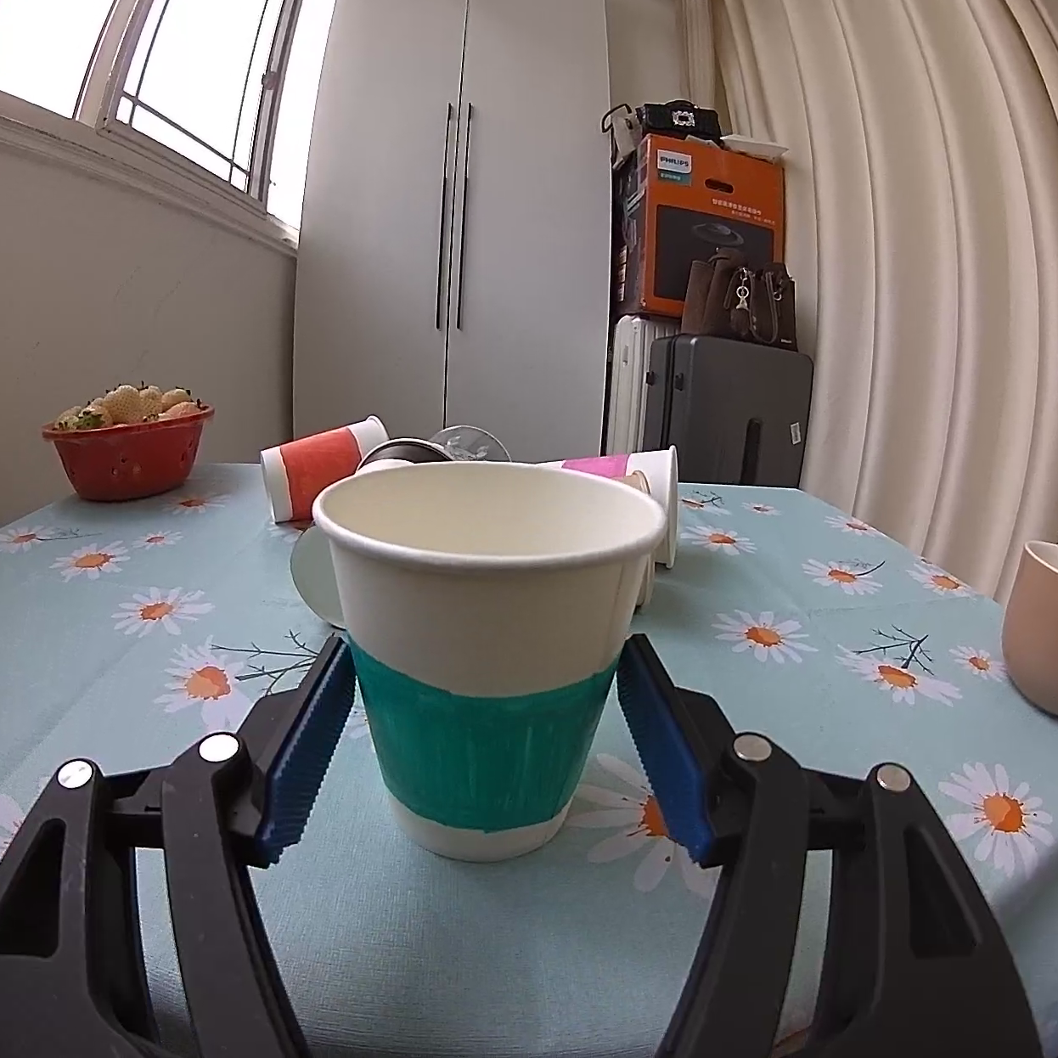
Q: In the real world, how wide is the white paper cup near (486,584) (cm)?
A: roughly 5.7 centimeters
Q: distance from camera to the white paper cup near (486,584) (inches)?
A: roughly 3.2 inches
